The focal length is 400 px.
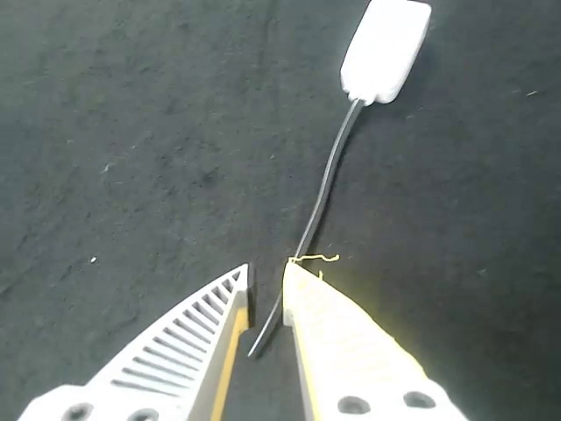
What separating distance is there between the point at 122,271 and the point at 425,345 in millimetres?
142

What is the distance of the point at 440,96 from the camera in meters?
0.20

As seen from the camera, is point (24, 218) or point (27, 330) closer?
point (27, 330)

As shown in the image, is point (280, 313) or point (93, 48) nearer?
point (280, 313)

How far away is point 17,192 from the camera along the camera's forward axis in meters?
0.22

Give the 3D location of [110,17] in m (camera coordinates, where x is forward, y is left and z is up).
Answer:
(0.256, 0.103, 0.121)

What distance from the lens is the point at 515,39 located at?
0.21m

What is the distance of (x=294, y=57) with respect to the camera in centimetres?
22.6

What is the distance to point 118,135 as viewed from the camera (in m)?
0.22

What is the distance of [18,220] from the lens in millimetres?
214

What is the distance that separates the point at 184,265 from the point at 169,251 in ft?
0.04

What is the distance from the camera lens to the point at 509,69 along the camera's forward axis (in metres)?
0.20

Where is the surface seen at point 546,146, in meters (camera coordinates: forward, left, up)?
(0.188, -0.130, 0.028)

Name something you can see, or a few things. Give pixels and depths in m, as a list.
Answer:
- socket (386,48): 0.195 m

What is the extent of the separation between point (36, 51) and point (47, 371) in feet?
0.64

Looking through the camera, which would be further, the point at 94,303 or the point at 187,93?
the point at 187,93

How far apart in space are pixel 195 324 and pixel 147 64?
0.19 meters

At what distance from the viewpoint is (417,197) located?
0.615ft
